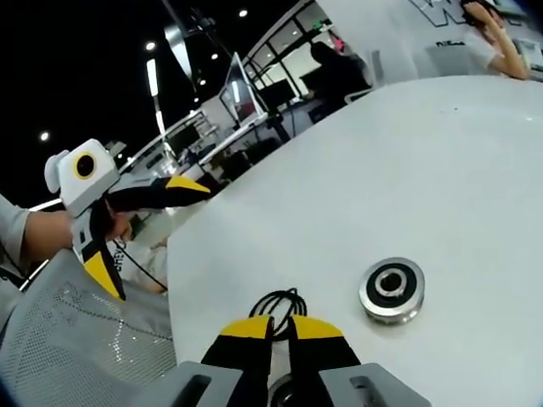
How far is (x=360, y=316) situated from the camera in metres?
0.11

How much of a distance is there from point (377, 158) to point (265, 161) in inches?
14.86

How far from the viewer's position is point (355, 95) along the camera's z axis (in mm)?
1475

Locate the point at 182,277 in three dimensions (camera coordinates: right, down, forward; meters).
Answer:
(-0.135, 0.111, 0.276)

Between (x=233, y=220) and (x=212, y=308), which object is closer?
(x=212, y=308)

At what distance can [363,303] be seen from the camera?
9.9cm

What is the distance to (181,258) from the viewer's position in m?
0.34

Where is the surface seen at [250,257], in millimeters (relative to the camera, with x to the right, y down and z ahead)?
(-25, 62, 232)

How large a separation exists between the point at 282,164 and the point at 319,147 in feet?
0.31

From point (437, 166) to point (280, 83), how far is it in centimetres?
276.0

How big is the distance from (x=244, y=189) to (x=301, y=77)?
3761mm

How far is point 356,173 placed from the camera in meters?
0.26

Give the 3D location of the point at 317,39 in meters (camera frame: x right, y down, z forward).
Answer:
(0.730, -2.808, 2.614)

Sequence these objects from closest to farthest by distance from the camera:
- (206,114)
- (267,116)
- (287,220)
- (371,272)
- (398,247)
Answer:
(371,272) → (398,247) → (287,220) → (267,116) → (206,114)

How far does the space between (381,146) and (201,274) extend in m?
0.33

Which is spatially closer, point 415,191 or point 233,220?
point 415,191

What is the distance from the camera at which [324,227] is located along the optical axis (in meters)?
0.21

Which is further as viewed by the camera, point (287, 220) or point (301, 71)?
point (301, 71)

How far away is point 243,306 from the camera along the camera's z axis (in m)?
0.17

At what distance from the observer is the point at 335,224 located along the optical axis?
7.91 inches

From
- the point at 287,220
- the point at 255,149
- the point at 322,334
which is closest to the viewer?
the point at 322,334

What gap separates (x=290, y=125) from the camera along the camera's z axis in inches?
81.76

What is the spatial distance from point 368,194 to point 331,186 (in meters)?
0.06
